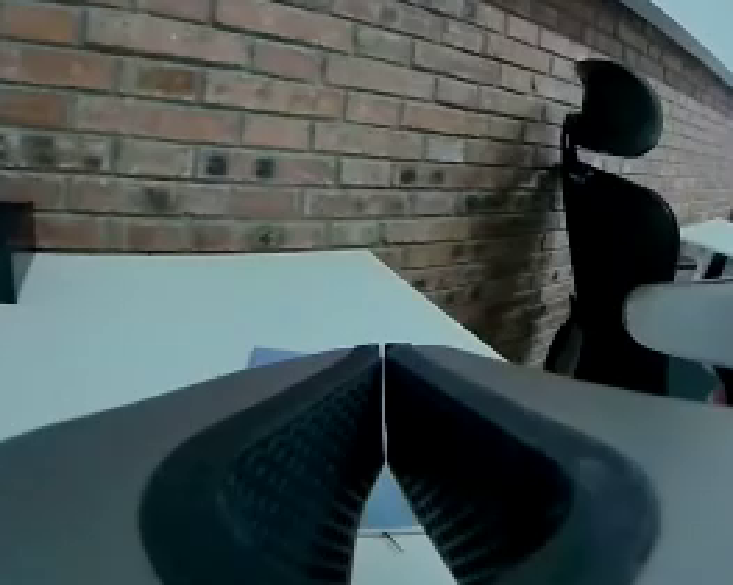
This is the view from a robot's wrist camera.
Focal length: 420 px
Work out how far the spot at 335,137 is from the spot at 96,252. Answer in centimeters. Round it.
43
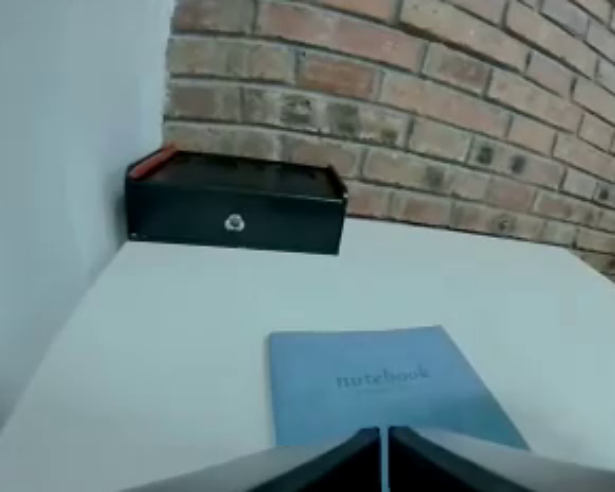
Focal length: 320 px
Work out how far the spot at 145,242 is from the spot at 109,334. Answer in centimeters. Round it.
15
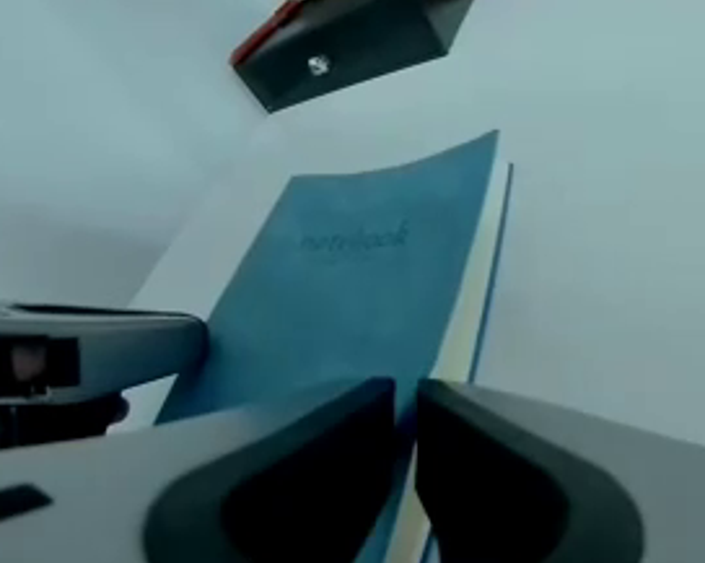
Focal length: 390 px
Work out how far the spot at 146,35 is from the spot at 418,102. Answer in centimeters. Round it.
31
